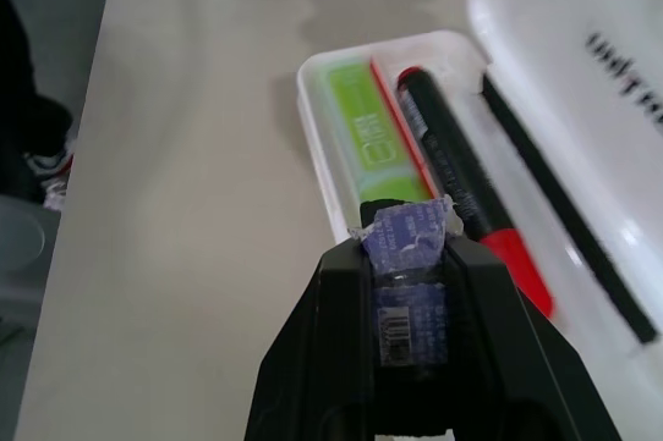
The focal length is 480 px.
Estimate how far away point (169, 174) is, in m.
0.223
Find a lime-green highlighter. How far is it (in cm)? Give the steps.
Pixel: (384, 172)
Endpoints: (342, 151), (395, 126)
Apparent size = √((395 - 342)² + (151 - 126)²) = 59 px
Real size ≈ 2.6 cm
Depth = focal length · real size / apparent size = 480 · 2.6 / 59 = 21.2 cm
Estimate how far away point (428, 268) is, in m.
0.080
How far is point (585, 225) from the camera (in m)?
0.180
